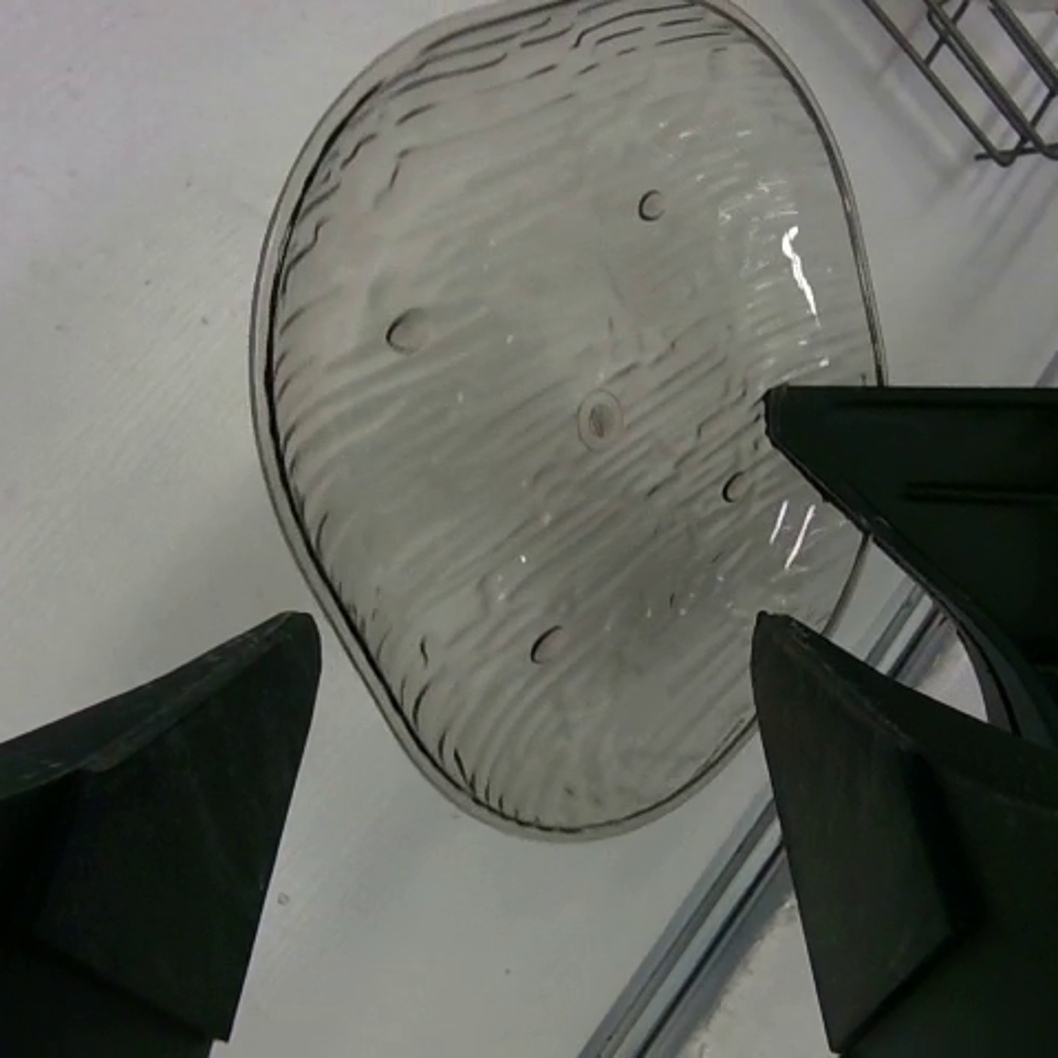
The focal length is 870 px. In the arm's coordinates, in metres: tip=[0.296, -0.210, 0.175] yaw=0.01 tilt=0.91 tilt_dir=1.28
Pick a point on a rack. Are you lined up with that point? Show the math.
Rack: pixel (1023, 82)
Going straight down, the gripper lands at: (379, 573)
Error right in the picture: about 0.306 m
Error up in the picture: about 0.226 m
Picture right, in the arm's axes = (cos(yaw), sin(yaw)) = (cos(0.01), sin(0.01)) = (1.000, 0.010)
Picture up, in the arm's axes = (-sin(yaw), cos(yaw)) = (-0.010, 1.000)
Move = error right * picture right + error up * picture up = 0.306 * (1.000, 0.010) + 0.226 * (-0.010, 1.000) = (0.304, 0.229) m
New position = tip + move = (0.296, -0.210) + (0.304, 0.229) = (0.600, 0.019) m
Length of the move = sqrt(0.304^2 + 0.229^2) = 0.381 m
Lined up (within 0.02 m)? 0.381 >= 0.02, so no
